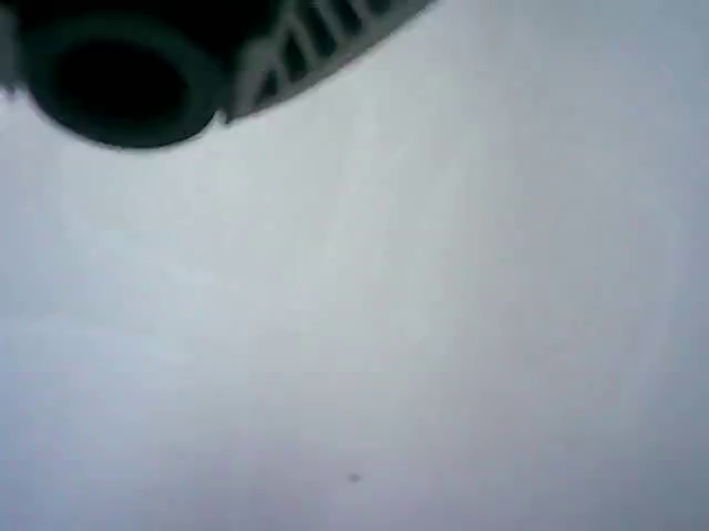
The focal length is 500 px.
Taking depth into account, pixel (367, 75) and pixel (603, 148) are 102 mm apart.
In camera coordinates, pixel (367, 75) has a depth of 207 mm.
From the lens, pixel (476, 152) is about 212 mm away.
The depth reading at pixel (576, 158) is 211 mm.
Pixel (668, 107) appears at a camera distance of 204 mm.
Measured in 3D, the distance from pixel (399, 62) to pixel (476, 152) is 49 mm.
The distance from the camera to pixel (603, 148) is 209 mm.
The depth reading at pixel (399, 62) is 205 mm.
